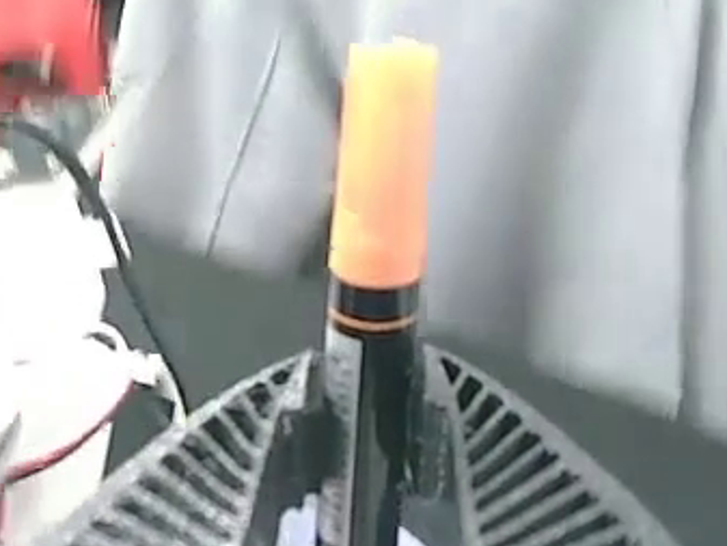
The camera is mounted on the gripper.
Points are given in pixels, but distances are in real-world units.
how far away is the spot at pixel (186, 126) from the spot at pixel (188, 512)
approx. 81.3 cm
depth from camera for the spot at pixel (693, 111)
approx. 71.7 cm
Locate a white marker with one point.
I can't answer that: there isn't a white marker in the photo.
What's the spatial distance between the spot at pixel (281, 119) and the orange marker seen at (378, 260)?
approx. 76.2 cm
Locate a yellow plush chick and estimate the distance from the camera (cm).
There isn't a yellow plush chick in this view.
